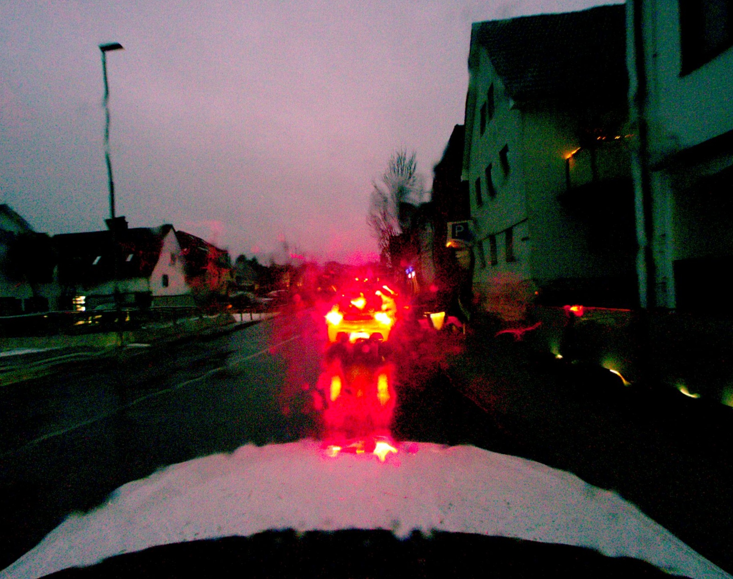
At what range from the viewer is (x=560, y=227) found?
12290mm

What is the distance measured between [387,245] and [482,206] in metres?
5.17

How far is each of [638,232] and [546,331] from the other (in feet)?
9.17

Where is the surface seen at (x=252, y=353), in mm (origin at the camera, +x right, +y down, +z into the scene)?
(-2979, 1651, 9917)

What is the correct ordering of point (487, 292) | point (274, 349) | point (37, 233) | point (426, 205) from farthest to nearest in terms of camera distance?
point (37, 233) → point (487, 292) → point (426, 205) → point (274, 349)

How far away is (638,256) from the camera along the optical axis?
760 centimetres

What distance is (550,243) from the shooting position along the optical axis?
12.3 meters

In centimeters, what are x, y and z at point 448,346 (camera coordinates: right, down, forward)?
(206, 145, 1001)

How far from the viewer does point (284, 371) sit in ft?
25.4

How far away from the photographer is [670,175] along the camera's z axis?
22.4 ft

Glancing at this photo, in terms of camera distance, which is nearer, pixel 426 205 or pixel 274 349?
pixel 274 349

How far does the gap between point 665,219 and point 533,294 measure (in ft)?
18.4

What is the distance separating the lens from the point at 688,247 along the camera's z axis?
688 centimetres

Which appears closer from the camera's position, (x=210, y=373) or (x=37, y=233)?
(x=210, y=373)

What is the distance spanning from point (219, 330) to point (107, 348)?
5.26m

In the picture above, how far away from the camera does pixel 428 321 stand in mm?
13358

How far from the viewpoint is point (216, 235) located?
97.5ft

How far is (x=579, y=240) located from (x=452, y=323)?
4584mm

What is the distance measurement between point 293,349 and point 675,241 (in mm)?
8498

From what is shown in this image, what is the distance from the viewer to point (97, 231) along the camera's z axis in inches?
1641

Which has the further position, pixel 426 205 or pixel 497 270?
pixel 497 270

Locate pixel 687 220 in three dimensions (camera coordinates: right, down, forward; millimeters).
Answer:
(5426, -1142, 6886)

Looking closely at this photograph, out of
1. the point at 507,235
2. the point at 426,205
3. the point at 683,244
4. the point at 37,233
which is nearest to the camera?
the point at 683,244
